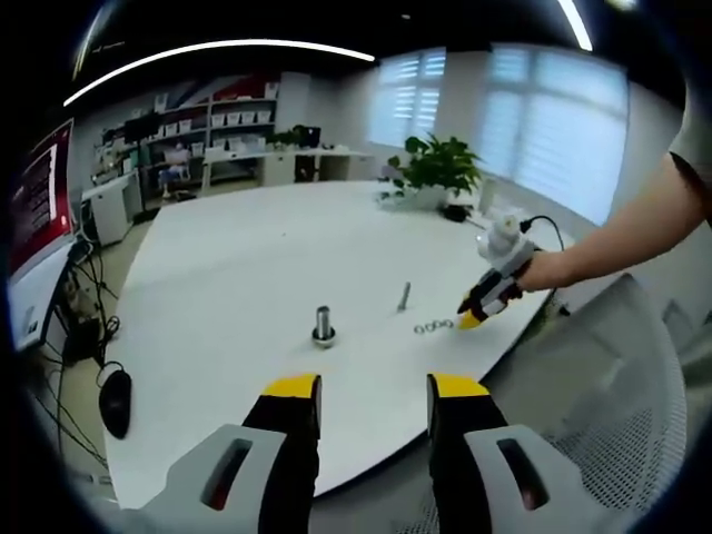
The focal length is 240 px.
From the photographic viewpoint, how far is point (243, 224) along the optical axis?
659 millimetres

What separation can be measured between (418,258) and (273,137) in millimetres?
3159

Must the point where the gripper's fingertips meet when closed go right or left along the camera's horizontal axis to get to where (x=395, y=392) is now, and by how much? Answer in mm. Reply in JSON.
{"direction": "right", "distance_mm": 34}

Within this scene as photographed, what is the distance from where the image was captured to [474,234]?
869 millimetres

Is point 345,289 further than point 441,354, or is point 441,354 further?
point 345,289

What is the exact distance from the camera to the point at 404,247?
661mm

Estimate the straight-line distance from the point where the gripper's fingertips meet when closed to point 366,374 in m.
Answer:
0.206

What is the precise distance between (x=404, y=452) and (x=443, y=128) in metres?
3.270

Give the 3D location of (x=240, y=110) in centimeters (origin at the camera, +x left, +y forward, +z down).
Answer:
(265.6, 339.5, -327.9)

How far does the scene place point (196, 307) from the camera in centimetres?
34.6

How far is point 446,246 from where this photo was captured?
2.332 feet

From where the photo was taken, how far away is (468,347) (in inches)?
14.57

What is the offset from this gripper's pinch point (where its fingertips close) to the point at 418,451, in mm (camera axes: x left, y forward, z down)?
(-61, 105, 173)

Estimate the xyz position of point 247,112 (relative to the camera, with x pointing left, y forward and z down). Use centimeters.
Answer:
(252.9, 349.1, -324.5)

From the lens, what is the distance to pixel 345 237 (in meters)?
0.663

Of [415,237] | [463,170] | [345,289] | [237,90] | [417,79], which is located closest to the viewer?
[345,289]

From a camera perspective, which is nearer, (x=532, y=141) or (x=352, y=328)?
(x=352, y=328)

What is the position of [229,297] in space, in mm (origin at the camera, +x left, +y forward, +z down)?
(269, 388, 47)

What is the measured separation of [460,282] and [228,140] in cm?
512.8

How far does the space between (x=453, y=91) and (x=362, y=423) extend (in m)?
3.412

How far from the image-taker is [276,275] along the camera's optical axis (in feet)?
1.538

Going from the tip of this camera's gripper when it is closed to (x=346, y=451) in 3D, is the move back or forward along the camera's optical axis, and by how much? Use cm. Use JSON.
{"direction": "forward", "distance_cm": 8.7}

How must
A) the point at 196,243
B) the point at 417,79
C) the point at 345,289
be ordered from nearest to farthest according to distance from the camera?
the point at 345,289 → the point at 196,243 → the point at 417,79

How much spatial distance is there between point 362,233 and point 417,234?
0.188 metres

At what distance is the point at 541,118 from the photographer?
157.9cm

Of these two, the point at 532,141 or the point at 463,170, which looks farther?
the point at 532,141

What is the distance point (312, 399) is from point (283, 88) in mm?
5617
